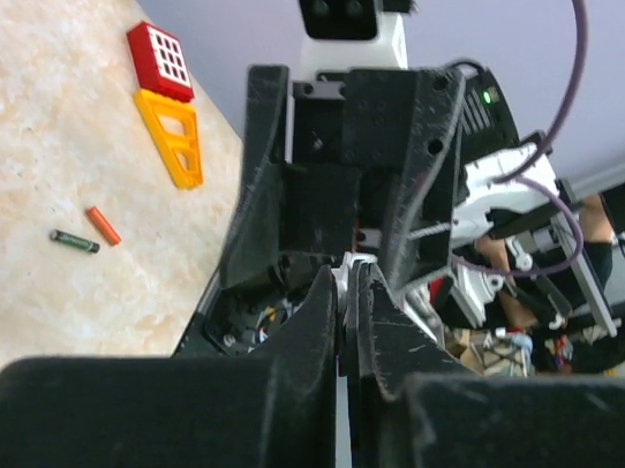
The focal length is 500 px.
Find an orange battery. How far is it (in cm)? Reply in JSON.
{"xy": [93, 214], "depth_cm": 48.5}
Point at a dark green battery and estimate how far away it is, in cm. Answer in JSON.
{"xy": [73, 241], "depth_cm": 45.3}
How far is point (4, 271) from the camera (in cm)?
39.5
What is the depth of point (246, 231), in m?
0.217
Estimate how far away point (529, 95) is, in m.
0.779
